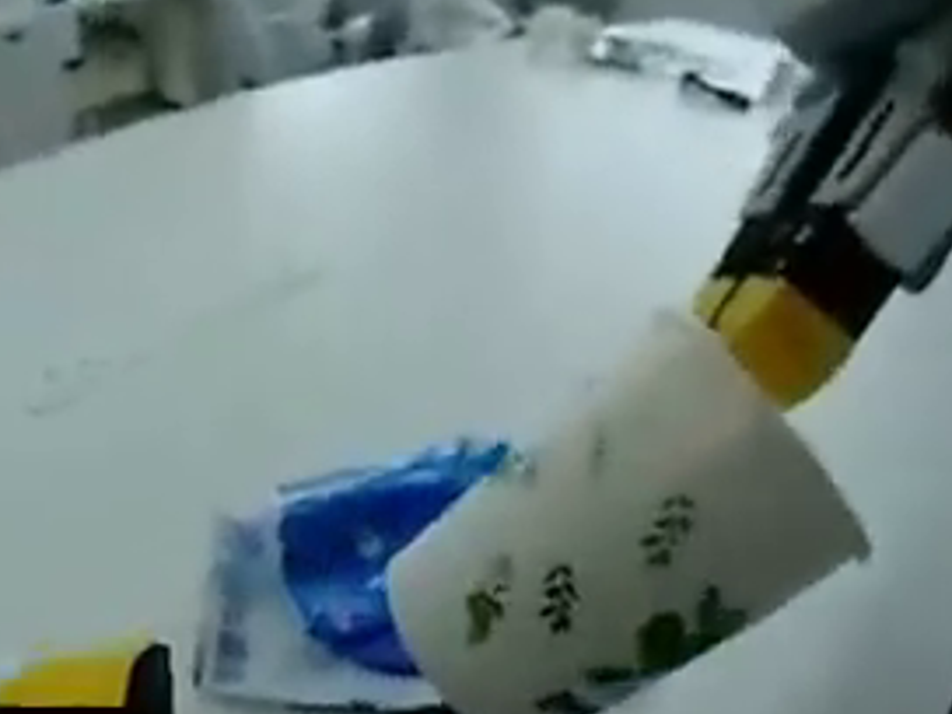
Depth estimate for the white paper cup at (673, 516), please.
around 4.8 inches

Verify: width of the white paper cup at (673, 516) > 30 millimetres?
yep

